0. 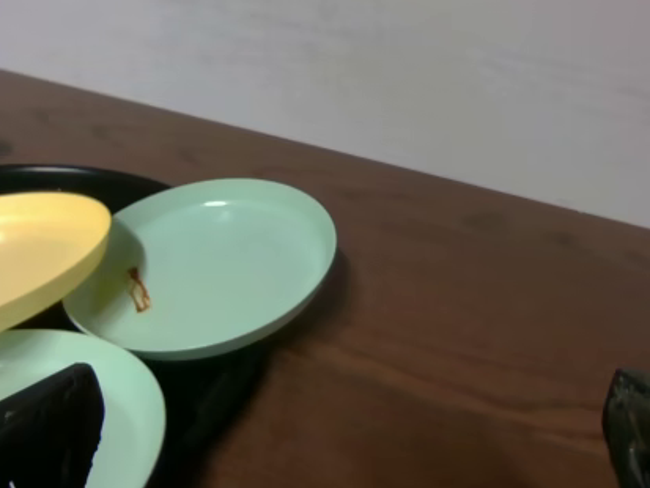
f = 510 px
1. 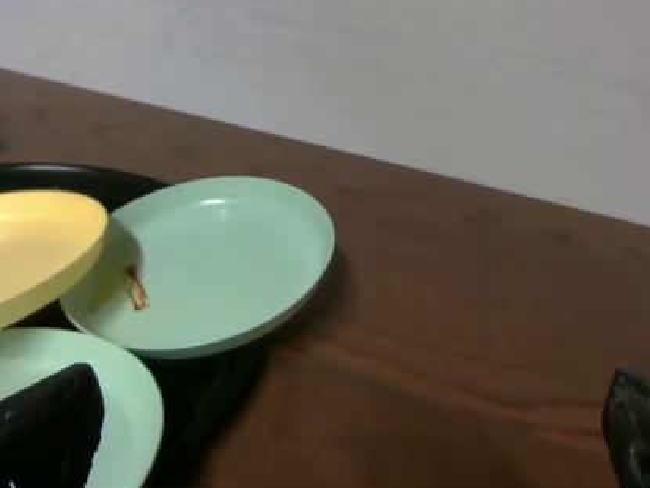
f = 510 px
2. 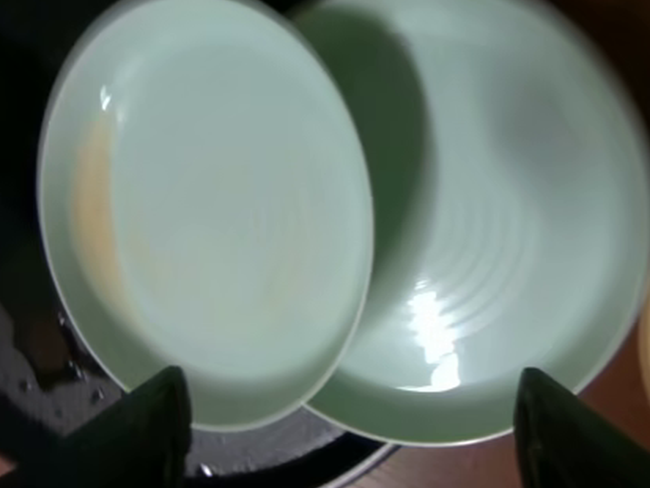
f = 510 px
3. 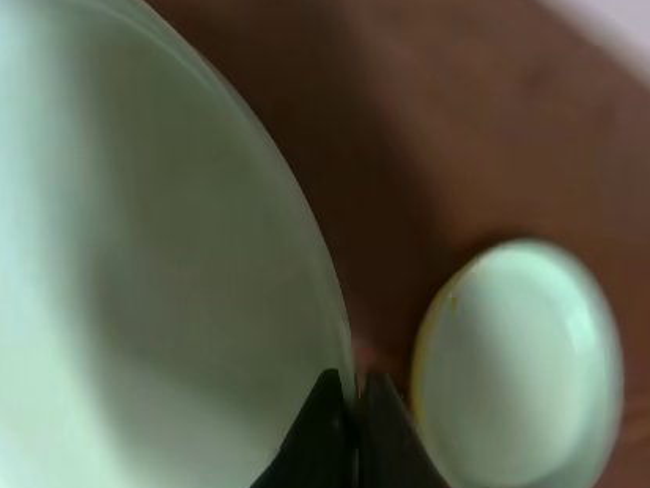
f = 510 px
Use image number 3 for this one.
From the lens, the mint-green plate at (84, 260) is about 148 mm away.
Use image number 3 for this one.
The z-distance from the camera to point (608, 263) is 433 mm.
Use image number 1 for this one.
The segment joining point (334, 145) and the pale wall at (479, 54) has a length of 199 mm.
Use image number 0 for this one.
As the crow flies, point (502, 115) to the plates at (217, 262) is 353 mm.
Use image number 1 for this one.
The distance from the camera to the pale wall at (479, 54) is 522 mm.
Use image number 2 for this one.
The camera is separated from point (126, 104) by 243 mm.
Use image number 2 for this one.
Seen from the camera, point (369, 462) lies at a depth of 248 mm.
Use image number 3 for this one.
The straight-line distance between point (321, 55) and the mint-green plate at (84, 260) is 224 mm.
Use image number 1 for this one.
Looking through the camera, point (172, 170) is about 521 mm away.
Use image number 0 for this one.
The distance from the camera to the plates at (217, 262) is 383 mm.
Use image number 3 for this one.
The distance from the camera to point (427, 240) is 349 mm.
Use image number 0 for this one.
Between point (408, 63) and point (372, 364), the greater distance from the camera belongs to point (408, 63).
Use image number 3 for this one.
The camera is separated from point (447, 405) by 342 mm.
